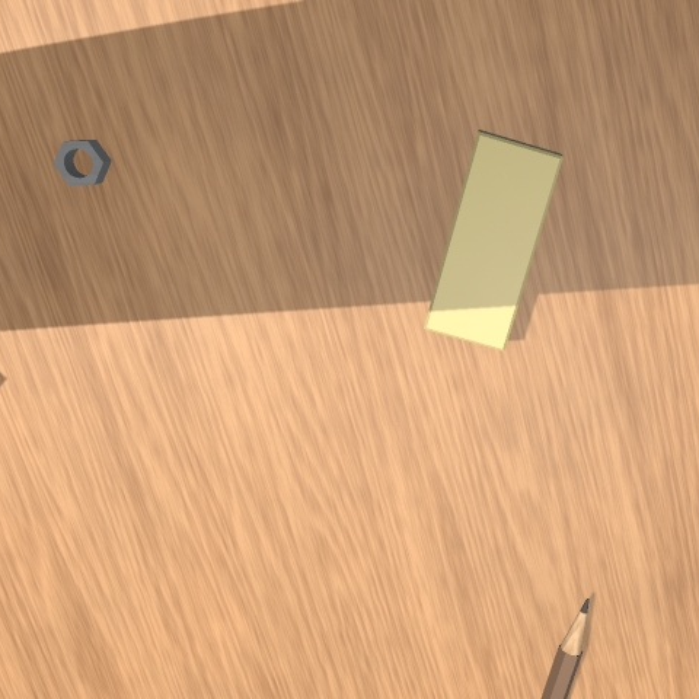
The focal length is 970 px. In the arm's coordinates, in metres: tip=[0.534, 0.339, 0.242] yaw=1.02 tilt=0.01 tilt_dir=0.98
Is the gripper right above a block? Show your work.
Block: pixel (492, 239)
Going straight down, the gripper lands at: (472, 245)
Error right in the image ≈ 0.007 m
Error up in the image ≈ 0.002 m
Image right, in the arm's axes = (cos(yaw), sin(yaw)) = (cos(1.02), sin(1.02)) = (0.523, 0.852)
Image up, in the arm's axes = (-sin(yaw), cos(yaw)) = (-0.852, 0.523)
Move = error right × image right + error up × image up = 0.007 × (0.523, 0.852) + 0.002 × (-0.852, 0.523) = (0.002, 0.007) m
Target = tip + move = (0.534, 0.339) + (0.002, 0.007) = (0.536, 0.346) m
Distance to move = √(0.002² + 0.007²) = 0.007 m
Lined up (within 0.02 m)? 0.007 < 0.02, so yes
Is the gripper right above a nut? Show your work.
Nut: pixel (70, 169)
Going straight down, the gripper lands at: (472, 245)
Error right in the image ≈ -0.151 m
Error up in the image ≈ 0.026 m
Image right, in the arm's axes = (cos(yaw), sin(yaw)) = (cos(1.02), sin(1.02)) = (0.523, 0.852)
Image up, in the arm's axes = (-sin(yaw), cos(yaw)) = (-0.852, 0.523)
Move = error right × image right + error up × image up = -0.151 × (0.523, 0.852) + 0.026 × (-0.852, 0.523) = (-0.101, -0.115) m
Target = tip + move = (0.534, 0.339) + (-0.101, -0.115) = (0.433, 0.224) m
Distance to move = √((-0.101)² + (-0.115)²) = 0.153 m
Lined up (within 0.02 m)? 0.153 ≥ 0.02, so no
